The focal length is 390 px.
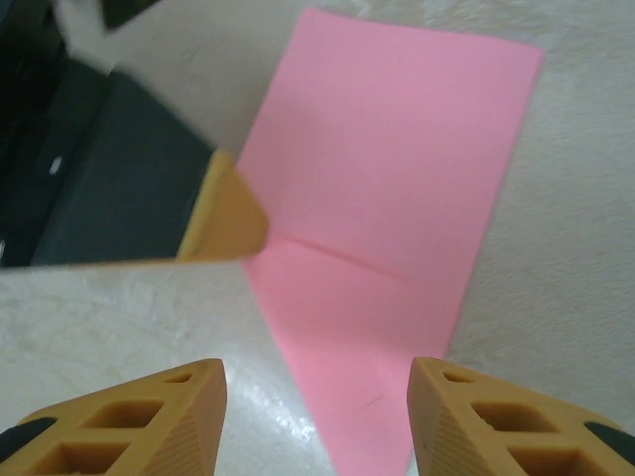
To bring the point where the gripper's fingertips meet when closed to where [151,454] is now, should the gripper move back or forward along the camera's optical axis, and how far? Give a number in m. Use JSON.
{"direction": "back", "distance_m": 0.038}

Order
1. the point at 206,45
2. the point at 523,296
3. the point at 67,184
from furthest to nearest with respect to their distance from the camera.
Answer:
the point at 206,45 > the point at 523,296 > the point at 67,184

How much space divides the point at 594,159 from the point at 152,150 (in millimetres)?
145

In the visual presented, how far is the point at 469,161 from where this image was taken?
5.87 inches

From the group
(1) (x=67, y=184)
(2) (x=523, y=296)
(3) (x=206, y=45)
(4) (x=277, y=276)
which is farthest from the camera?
(3) (x=206, y=45)

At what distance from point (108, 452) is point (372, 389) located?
0.360 feet

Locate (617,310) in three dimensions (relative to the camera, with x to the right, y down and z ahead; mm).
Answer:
(100, 25, 128)

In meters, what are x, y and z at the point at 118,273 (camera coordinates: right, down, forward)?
(-0.102, 0.019, 0.201)

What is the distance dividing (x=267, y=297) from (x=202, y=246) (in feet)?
0.21

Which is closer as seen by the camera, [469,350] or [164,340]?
[469,350]

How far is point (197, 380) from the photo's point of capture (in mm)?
79

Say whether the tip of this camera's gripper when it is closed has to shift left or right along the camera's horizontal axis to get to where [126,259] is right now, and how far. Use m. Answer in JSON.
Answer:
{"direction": "left", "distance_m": 0.051}

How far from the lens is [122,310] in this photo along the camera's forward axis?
0.20 metres

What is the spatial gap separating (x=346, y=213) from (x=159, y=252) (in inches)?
3.16

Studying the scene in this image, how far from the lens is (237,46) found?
192 mm

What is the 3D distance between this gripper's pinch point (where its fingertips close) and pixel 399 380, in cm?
6.7

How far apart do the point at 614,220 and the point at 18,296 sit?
29.2cm

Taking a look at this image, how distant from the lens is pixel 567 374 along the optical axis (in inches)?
5.14

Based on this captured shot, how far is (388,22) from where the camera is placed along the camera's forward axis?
6.55 inches

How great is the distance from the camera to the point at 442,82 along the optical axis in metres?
0.16

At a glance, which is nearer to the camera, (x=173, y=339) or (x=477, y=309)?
(x=477, y=309)

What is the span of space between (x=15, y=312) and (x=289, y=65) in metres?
0.21

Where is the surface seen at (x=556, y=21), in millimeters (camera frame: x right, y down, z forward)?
(90, -80, 144)

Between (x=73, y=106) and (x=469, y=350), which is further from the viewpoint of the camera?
(x=469, y=350)

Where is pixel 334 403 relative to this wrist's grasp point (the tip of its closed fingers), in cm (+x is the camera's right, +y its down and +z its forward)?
(0.7, 3.3, 6.2)

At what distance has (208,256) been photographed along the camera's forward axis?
118mm

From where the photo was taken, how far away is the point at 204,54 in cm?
19.8
